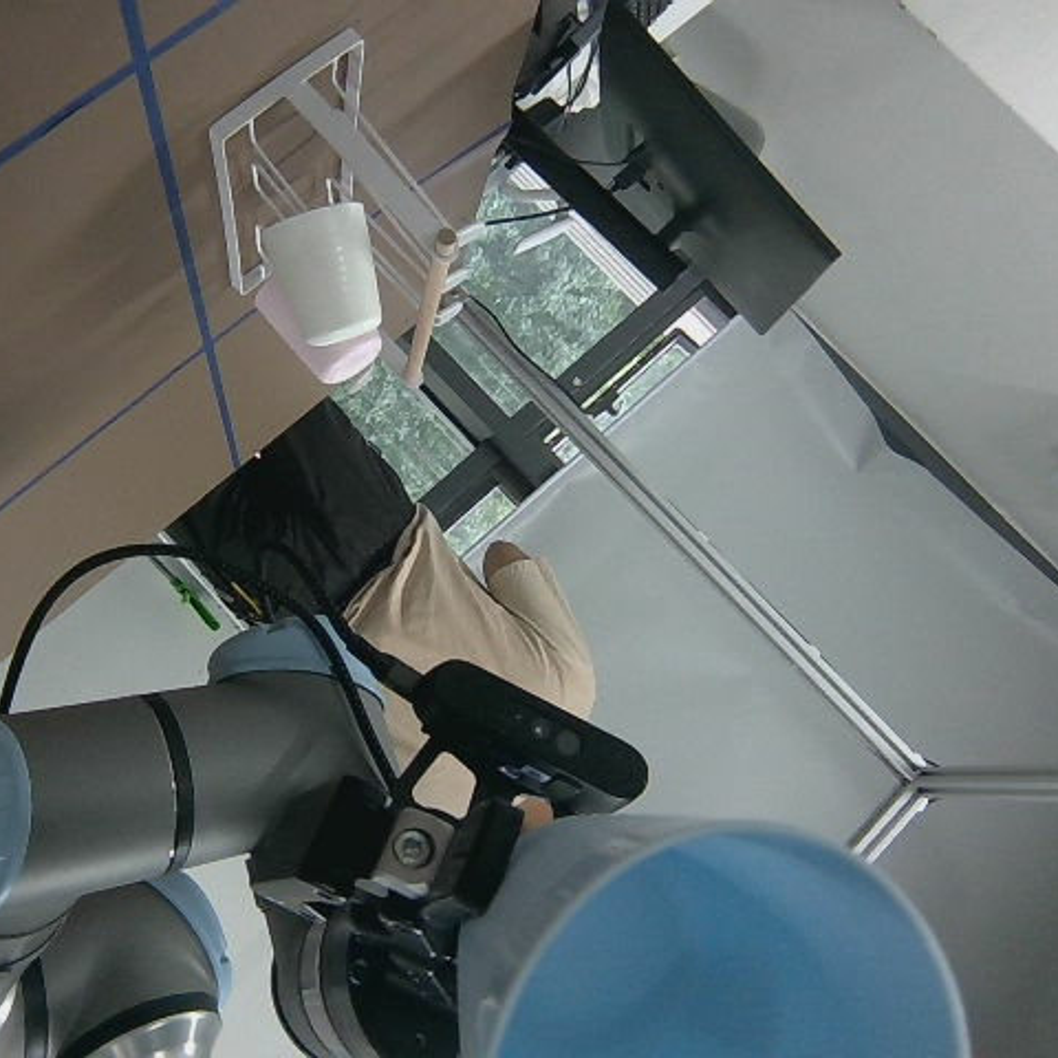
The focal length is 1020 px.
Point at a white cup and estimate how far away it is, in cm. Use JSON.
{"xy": [318, 252], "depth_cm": 68.7}
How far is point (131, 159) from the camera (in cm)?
65.9
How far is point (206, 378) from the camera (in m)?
1.034
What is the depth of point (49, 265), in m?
0.685
